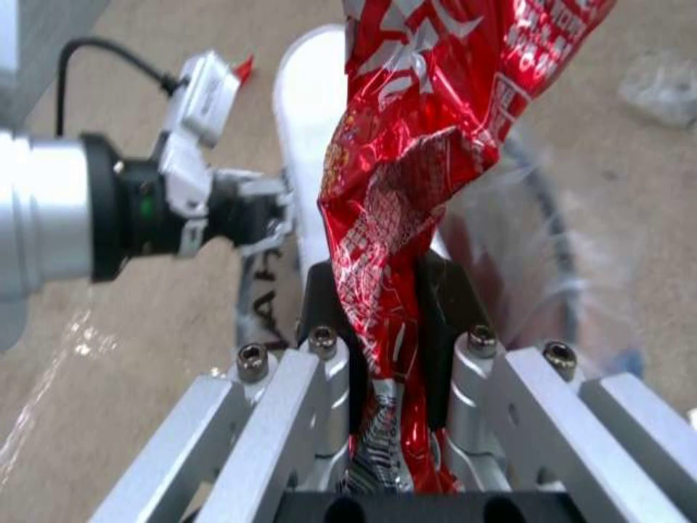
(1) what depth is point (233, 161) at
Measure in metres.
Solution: Maybe 0.815 metres.
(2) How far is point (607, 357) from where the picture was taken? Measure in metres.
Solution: 0.527 metres or so.
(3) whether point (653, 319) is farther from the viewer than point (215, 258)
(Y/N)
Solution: N
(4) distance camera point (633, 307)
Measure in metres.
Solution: 0.546 metres.
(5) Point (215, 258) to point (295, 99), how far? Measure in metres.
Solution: Roughly 0.521 metres.
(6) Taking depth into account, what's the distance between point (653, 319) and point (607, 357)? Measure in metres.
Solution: My estimate is 0.086 metres.
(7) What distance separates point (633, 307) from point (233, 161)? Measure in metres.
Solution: About 0.793 metres, straight-line.
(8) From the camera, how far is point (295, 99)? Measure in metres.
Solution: Close to 0.267 metres.
